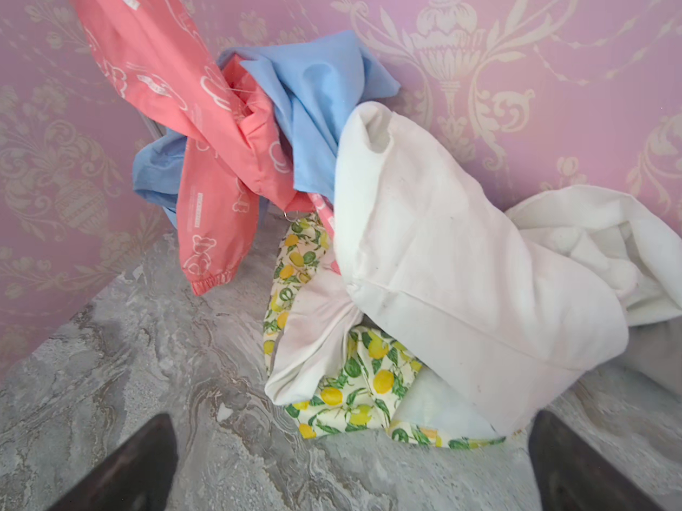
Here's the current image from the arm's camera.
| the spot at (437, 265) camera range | 261 millimetres |
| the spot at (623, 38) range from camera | 300 millimetres |
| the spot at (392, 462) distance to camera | 375 millimetres |
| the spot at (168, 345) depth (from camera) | 547 millimetres |
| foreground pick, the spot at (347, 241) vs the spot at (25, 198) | the spot at (347, 241) |
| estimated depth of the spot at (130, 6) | 240 millimetres |
